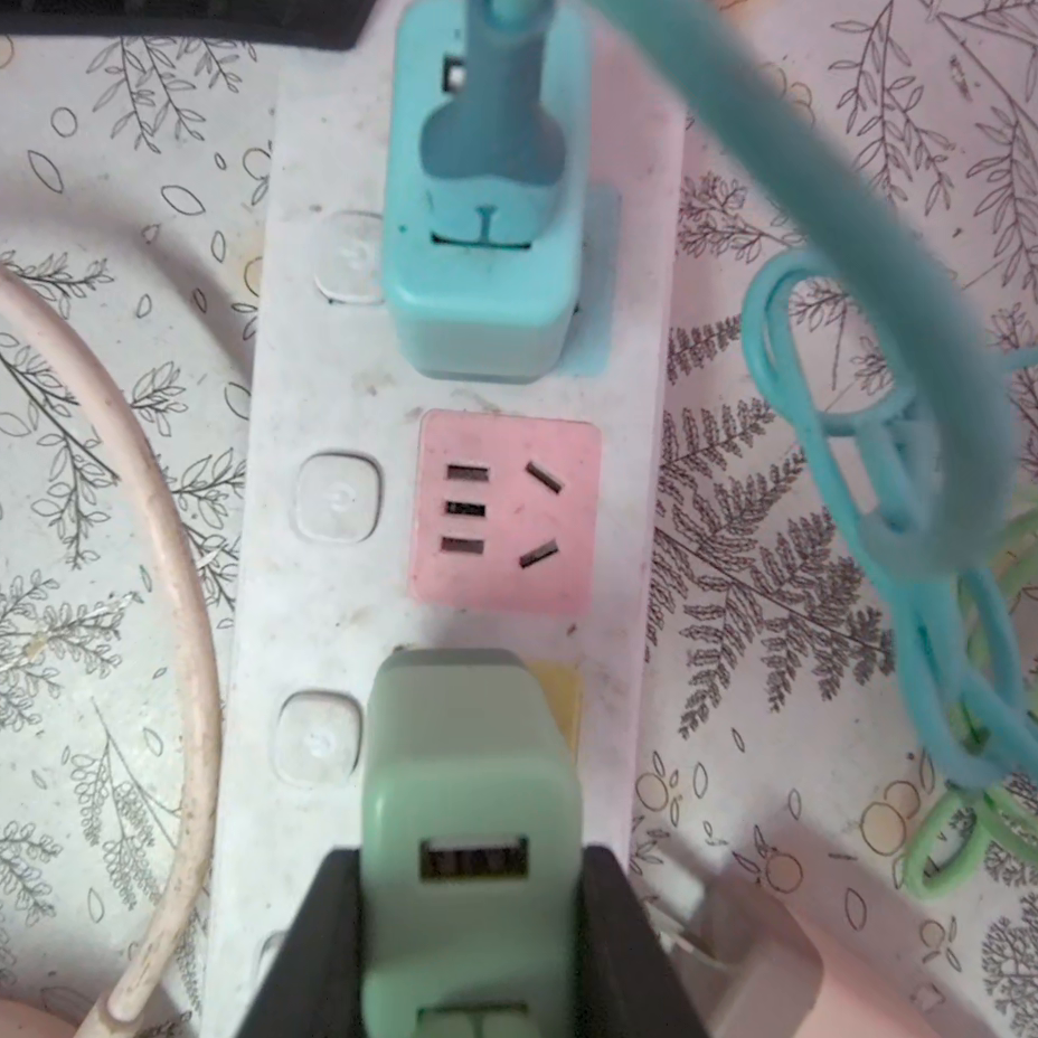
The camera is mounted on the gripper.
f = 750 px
The pink socket near (510,517) is offset from the pink adapter near (805,1022), in the camera's directions, by 5.6 centimetres to the left, 9.0 centimetres up and 0.2 centimetres back.
With the pink adapter as the reference, the green plug lies to the left in the picture.
The vertical direction in the picture that takes the pink adapter to the green plug is up.
toward the pink socket, the camera-relative depth direction for the green plug: farther
